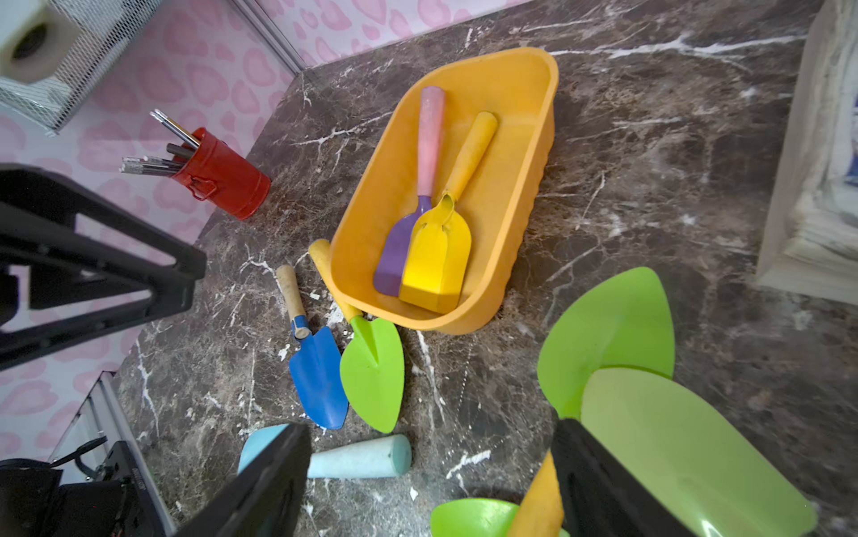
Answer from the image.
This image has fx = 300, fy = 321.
How far ahead, along the approach direction, is the purple shovel at pixel 394,250 from the gripper fingers in inches?
Approximately 8.8 inches.
Which way should I jog the tool to line it up with the purple shovel at pixel 394,250, left or right?
Looks like left.
how far to the yellow shovel at pixel 436,260 from the fingertips
Measure in inches.
7.2 inches away.
